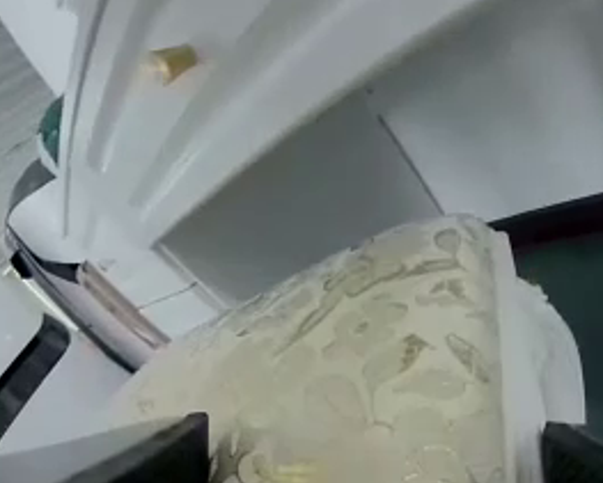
the point at (111,138) distance from lens: 0.303 metres
the point at (342,225) range from camera: 0.684 metres
the point at (246,81) distance from lens: 0.179 metres
farther object (the point at (53,307) | the point at (523,227)): The point at (53,307)
closest between the point at (92,42) and the point at (530,67): The point at (92,42)
